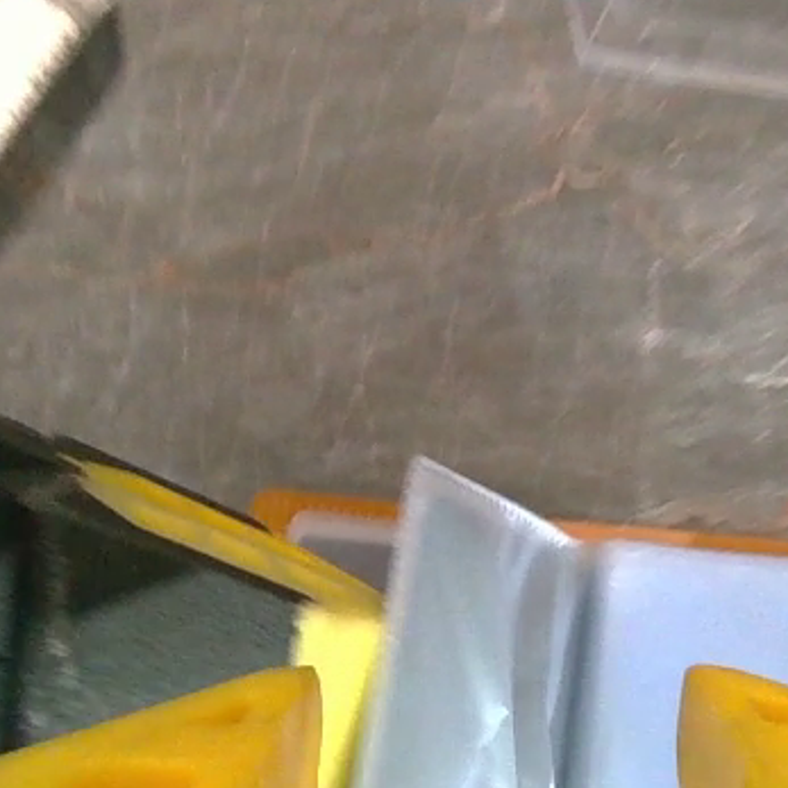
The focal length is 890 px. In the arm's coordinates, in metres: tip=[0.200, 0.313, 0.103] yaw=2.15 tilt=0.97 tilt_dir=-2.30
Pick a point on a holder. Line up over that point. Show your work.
Holder: at (764, 612)
Going straight down, the gripper lands at: (659, 758)
Error right in the image ≈ 0.021 m
Error up in the image ≈ 0.025 m
Image right, in the arm's axes = (cos(yaw), sin(yaw)) = (cos(2.15), sin(2.15)) = (-0.547, 0.837)
Image up, in the arm's axes = (-sin(yaw), cos(yaw)) = (-0.837, -0.547)
Move = error right * image right + error up * image up = 0.021 * (-0.547, 0.837) + 0.025 * (-0.837, -0.547) = (-0.032, 0.004) m
Target = tip + move = (0.200, 0.313) + (-0.032, 0.004) = (0.168, 0.317) m
Length of the move = sqrt((-0.032)^2 + 0.004^2) = 0.032 m
Lined up already (within 0.02 m)? 0.032 >= 0.02, so no
